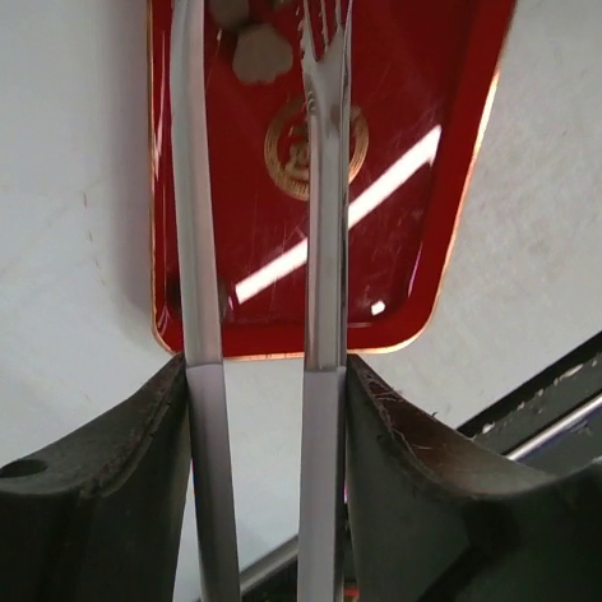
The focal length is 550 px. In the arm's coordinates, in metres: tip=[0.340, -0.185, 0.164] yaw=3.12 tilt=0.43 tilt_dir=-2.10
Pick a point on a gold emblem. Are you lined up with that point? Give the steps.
Gold emblem: pixel (286, 135)
Going straight down, the gripper lands at: (267, 362)
Error right in the image ≈ 0.042 m
Error up in the image ≈ 0.025 m
Image right, in the arm's axes = (cos(yaw), sin(yaw)) = (cos(3.12), sin(3.12)) = (-1.000, 0.022)
Image up, in the arm's axes = (-sin(yaw), cos(yaw)) = (-0.022, -1.000)
Move = error right * image right + error up * image up = 0.042 * (-1.000, 0.022) + 0.025 * (-0.022, -1.000) = (-0.043, -0.024) m
New position = tip + move = (0.340, -0.185) + (-0.043, -0.024) = (0.297, -0.209) m
Length of the move = sqrt((-0.043)^2 + (-0.024)^2) = 0.049 m
Lined up (within 0.02 m)? 0.049 >= 0.02, so no
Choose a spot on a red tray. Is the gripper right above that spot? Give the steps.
Red tray: pixel (429, 33)
Going straight down, the gripper lands at: (267, 362)
Error right in the image ≈ 0.114 m
Error up in the image ≈ 0.071 m
Image right, in the arm's axes = (cos(yaw), sin(yaw)) = (cos(3.12), sin(3.12)) = (-1.000, 0.022)
Image up, in the arm's axes = (-sin(yaw), cos(yaw)) = (-0.022, -1.000)
Move = error right * image right + error up * image up = 0.114 * (-1.000, 0.022) + 0.071 * (-0.022, -1.000) = (-0.116, -0.068) m
New position = tip + move = (0.340, -0.185) + (-0.116, -0.068) = (0.224, -0.253) m
Length of the move = sqrt((-0.116)^2 + (-0.068)^2) = 0.134 m
Lined up (within 0.02 m)? 0.134 >= 0.02, so no
